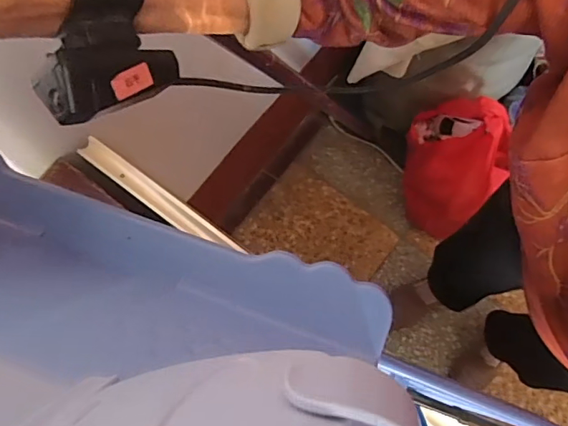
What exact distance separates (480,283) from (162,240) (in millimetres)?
1052

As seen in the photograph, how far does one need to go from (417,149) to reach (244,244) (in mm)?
565

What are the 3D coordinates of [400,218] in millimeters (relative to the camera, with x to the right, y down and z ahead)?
(352, 15, 1478)

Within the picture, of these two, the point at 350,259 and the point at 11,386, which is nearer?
the point at 11,386

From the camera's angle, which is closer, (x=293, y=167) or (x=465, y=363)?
(x=465, y=363)

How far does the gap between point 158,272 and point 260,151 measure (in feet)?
4.204

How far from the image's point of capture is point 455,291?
1213mm

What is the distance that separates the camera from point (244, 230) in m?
1.485

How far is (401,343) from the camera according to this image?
1368 mm

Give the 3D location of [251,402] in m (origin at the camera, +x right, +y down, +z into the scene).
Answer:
(-0.008, 0.046, 0.124)

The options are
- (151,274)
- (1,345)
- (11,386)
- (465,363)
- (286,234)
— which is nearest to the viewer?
(11,386)

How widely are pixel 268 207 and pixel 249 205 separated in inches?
4.07

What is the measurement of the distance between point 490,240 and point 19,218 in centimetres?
96.3

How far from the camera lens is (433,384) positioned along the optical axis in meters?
0.277

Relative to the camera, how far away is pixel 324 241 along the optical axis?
57.87 inches

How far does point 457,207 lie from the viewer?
4.090ft

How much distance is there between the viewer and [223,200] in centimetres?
154.3

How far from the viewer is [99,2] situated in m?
0.235

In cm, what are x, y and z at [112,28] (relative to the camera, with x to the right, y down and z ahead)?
(-8.5, -9.2, 25.2)

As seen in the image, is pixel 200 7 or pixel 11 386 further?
pixel 200 7

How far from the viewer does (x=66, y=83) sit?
9.31 inches

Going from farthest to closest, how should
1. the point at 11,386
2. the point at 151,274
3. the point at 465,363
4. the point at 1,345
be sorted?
the point at 465,363, the point at 151,274, the point at 1,345, the point at 11,386

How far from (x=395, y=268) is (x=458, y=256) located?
32.8cm
